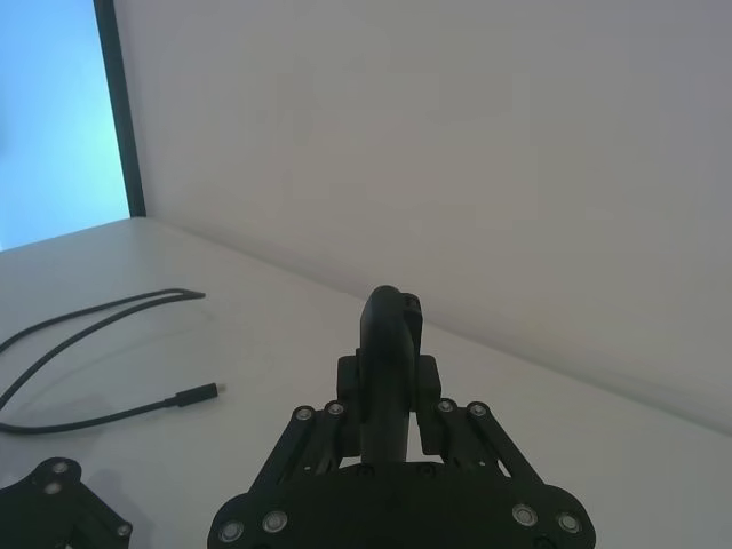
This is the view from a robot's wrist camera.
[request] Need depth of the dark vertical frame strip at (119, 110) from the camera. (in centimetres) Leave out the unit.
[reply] 65.0
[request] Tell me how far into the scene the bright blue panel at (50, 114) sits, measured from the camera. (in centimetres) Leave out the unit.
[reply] 61.7
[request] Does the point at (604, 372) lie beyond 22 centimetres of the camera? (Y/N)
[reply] Y
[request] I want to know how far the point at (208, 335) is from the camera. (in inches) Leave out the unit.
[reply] 14.6
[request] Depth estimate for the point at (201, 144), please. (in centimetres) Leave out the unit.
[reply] 57.7
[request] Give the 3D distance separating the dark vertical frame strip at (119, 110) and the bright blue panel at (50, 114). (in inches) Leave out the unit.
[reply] 3.4
